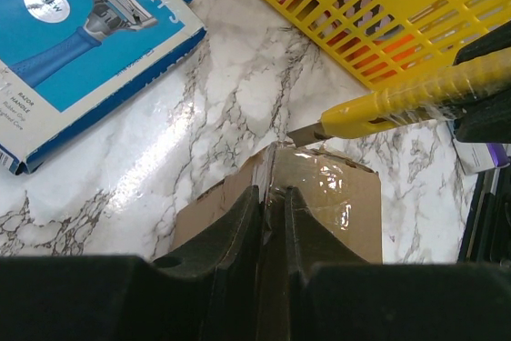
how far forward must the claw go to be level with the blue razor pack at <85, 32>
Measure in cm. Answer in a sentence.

The gripper's remaining advance to be level with the blue razor pack at <85, 32> is 17.1 centimeters.

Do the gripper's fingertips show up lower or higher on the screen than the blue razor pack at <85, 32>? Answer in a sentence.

The gripper's fingertips are lower in the image.

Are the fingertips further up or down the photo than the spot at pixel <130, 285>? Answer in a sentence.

The fingertips are further up in the photo.

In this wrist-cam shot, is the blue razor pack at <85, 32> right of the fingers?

No.

